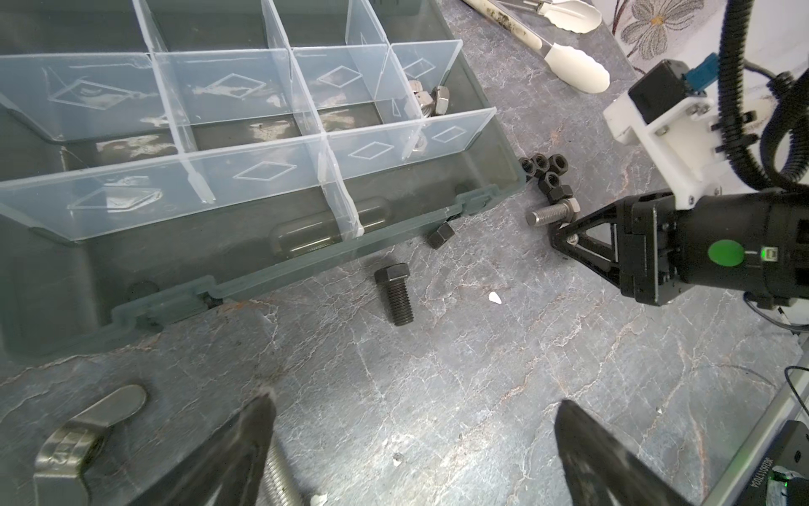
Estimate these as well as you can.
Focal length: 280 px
**How far is the black nut at column 440, row 234 displaced sideways from the gripper fingers? Measure in inches. Number only. Count left as positive.**
-0.9

**Estimate the distance between the camera and the black screw. Measure in inches. Number only.**
7.9

**Lateral offset direction of the wing nut at column 87, row 437 relative to the TCP: left or right?**
left

**Which way is the black screw from the fingertips, left or right, and how far? Measure in inches. Number only. Count left as positive.**
0.5

